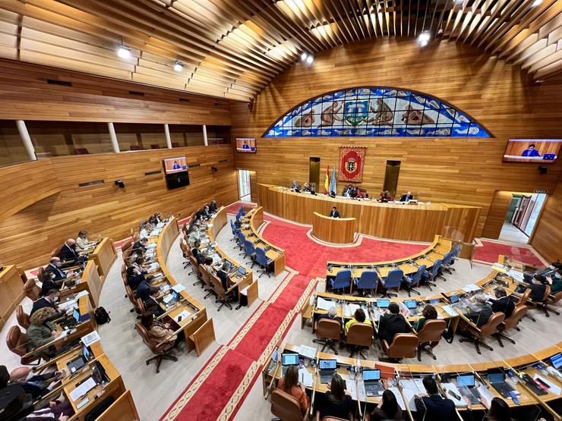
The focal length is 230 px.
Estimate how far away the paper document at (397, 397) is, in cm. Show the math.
Opposite edges: (389, 387), (405, 410)
Real span ≈ 35.9 cm
Apparent span = √((405 - 389)² + (410 - 387)²) = 28 px
Depth = focal length · real span / apparent span = 230 · 35.9 / 28 = 294.9 cm
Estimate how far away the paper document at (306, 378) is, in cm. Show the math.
Opposite edges: (306, 368), (306, 387)
Real span ≈ 26.9 cm
Apparent span = 387 - 368 = 19 px
Depth = focal length · real span / apparent span = 230 · 26.9 / 19 = 325.6 cm
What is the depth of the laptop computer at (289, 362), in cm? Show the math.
Opposite edges: (284, 352), (284, 375)
Real span ≈ 34.8 cm
Apparent span = 375 - 352 = 23 px
Depth = focal length · real span / apparent span = 230 · 34.8 / 23 = 348.0 cm
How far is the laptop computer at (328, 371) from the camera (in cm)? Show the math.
Opposite edges: (327, 359), (327, 382)
Real span ≈ 35.0 cm
Apparent span = 382 - 359 = 23 px
Depth = focal length · real span / apparent span = 230 · 35.0 / 23 = 350.0 cm
